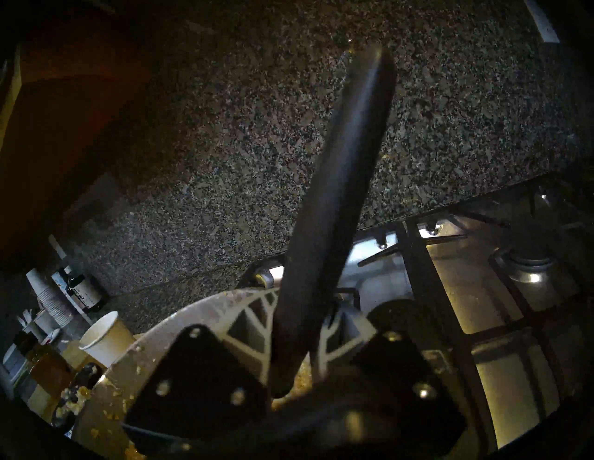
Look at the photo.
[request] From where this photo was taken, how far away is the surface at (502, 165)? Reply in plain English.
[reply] Measured from the camera, the surface at (502, 165) is 0.345 m away.
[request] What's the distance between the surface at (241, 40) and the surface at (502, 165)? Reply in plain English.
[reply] The estimated distance from the surface at (502, 165) to the surface at (241, 40) is 0.508 m.
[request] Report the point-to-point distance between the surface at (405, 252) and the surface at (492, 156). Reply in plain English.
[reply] The Euclidean distance from the surface at (405, 252) to the surface at (492, 156) measures 0.261 m.
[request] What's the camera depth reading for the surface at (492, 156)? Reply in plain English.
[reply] The depth at the surface at (492, 156) is 0.344 m.
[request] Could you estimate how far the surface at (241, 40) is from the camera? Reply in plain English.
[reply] The distance between the lens and the surface at (241, 40) is 0.339 m.
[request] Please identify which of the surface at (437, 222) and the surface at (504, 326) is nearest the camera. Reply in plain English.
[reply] Checking the surface at (437, 222) against the surface at (504, 326), the one with less depth is the surface at (504, 326).
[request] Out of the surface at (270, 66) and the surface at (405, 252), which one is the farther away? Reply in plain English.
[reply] From the camera's viewpoint, the farther of the surface at (270, 66) and the surface at (405, 252) is the surface at (270, 66).
